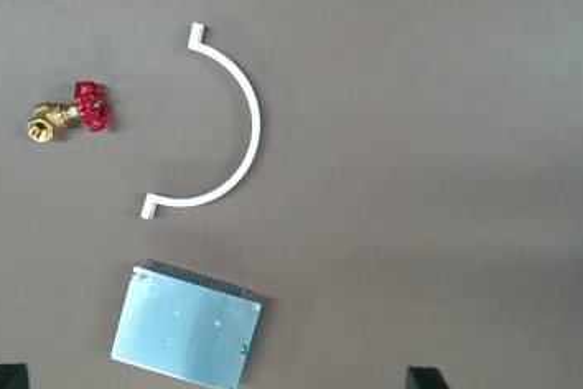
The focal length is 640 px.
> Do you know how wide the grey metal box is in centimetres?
12.9 centimeters
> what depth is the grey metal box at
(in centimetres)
62.7 centimeters
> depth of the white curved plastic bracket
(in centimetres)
61.7 centimeters
